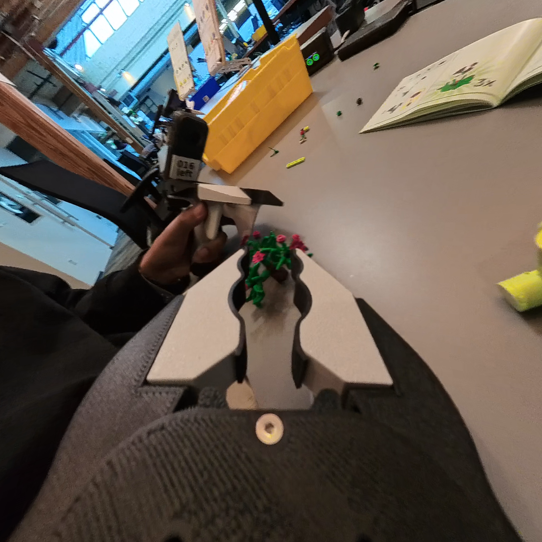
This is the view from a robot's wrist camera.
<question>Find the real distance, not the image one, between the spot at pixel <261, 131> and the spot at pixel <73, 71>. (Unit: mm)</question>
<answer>I'd say 6944 mm.</answer>
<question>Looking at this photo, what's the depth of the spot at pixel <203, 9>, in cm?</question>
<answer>The camera is 106.7 cm from the spot at pixel <203, 9>.</answer>
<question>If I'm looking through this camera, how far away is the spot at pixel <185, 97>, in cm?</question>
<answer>About 215.0 cm from the camera.</answer>
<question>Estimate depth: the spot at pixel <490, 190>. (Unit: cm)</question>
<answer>Looks like 15.8 cm.</answer>
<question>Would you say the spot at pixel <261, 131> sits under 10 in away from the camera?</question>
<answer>no</answer>
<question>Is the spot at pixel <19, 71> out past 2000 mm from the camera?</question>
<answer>yes</answer>
